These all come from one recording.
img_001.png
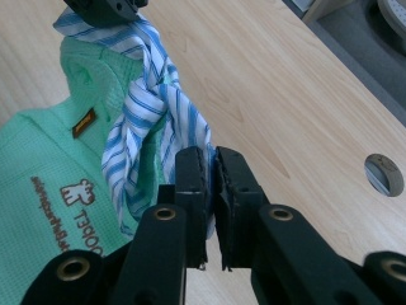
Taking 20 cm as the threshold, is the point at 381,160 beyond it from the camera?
Yep

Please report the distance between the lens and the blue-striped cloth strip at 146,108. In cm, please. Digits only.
10.0

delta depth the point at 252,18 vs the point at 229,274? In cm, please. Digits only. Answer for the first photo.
13.6

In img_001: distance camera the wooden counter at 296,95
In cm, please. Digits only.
31.8

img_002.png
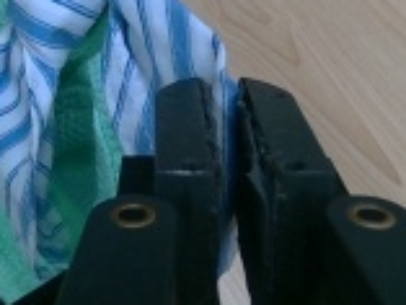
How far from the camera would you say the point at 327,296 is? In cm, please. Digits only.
7.7

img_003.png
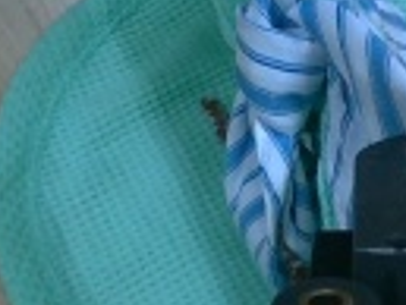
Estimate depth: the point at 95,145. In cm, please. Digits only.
19.3

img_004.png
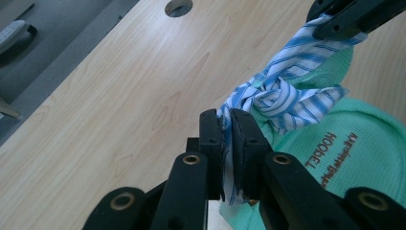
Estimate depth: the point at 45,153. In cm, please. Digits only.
27.8

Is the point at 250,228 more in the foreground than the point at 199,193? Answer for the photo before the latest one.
Yep

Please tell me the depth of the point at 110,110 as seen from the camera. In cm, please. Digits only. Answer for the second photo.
9.6

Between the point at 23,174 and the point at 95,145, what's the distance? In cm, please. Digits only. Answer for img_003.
1.9

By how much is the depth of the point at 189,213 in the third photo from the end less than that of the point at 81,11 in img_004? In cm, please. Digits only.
118.8

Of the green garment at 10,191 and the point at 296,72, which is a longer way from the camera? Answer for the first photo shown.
point at 296,72

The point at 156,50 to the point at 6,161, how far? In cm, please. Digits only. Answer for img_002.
3.2

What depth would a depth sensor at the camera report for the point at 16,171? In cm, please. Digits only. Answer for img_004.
27.3

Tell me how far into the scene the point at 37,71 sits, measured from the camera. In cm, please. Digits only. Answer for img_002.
9.5

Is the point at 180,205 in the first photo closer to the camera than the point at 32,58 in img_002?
Yep

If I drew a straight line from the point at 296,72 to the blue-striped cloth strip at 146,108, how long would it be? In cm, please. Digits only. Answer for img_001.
27.8

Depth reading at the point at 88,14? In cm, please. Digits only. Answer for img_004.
123.6

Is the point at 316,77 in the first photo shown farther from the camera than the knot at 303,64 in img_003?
Yep

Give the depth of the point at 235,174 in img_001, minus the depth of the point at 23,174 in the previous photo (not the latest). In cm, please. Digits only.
-10.6

